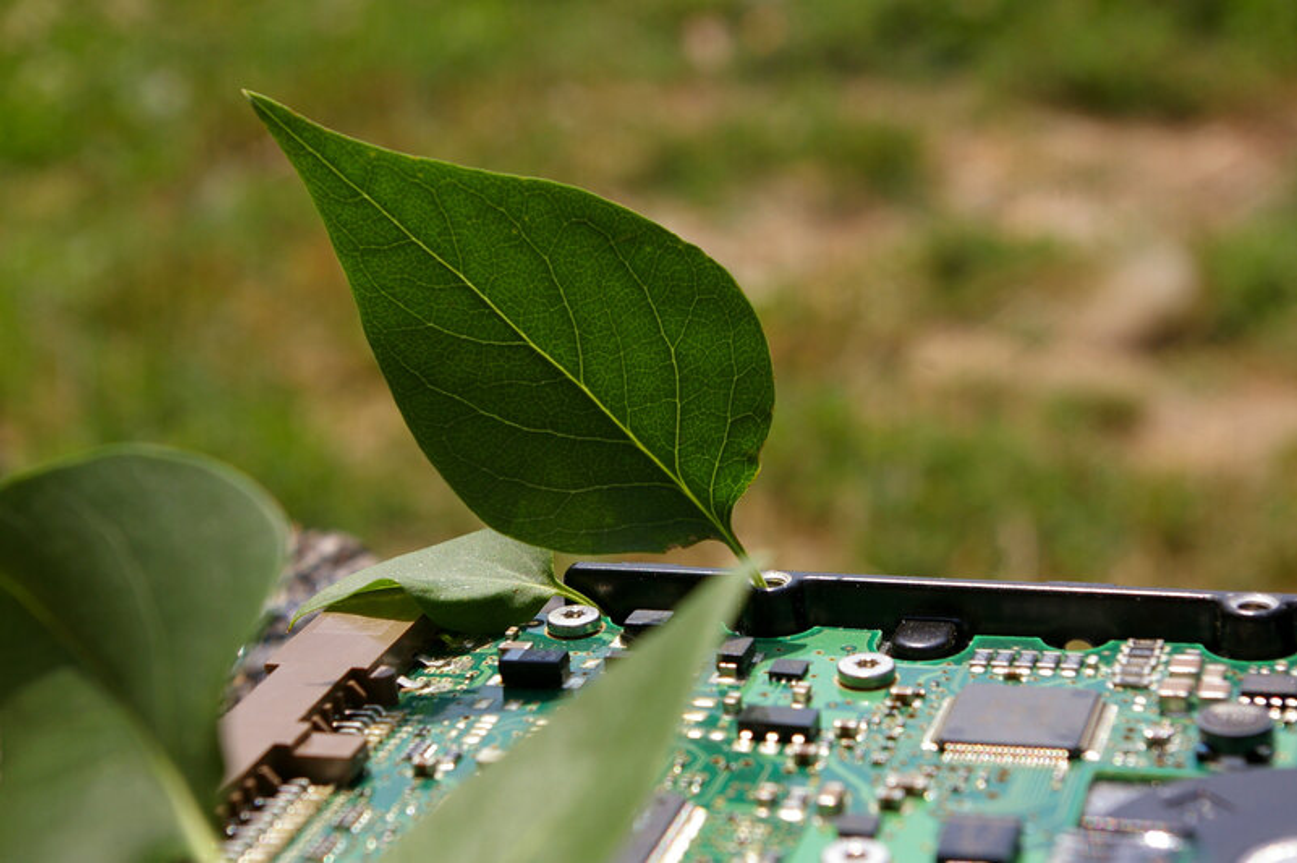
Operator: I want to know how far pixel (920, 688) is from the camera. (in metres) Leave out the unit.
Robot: 0.208
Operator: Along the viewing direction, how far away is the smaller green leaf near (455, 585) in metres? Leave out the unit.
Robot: 0.223
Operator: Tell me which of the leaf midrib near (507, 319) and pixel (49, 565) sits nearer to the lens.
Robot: pixel (49, 565)
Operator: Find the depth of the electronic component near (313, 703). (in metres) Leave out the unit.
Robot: 0.209
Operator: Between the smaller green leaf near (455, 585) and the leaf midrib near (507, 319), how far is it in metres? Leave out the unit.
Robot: 0.031
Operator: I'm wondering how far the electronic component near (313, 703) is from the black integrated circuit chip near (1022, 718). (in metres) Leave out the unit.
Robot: 0.057
